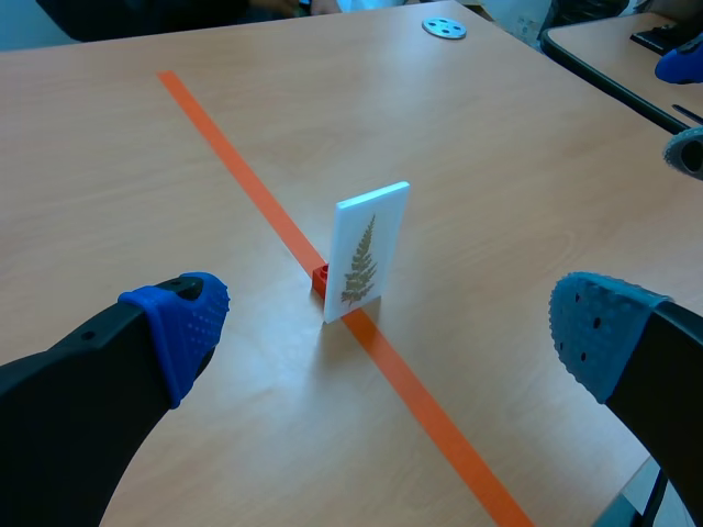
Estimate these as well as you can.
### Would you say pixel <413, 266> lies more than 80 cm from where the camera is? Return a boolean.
false

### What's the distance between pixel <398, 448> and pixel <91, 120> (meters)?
0.41

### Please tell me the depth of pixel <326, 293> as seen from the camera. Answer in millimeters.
299

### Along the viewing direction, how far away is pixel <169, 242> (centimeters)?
34

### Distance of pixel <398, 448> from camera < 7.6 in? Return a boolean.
false

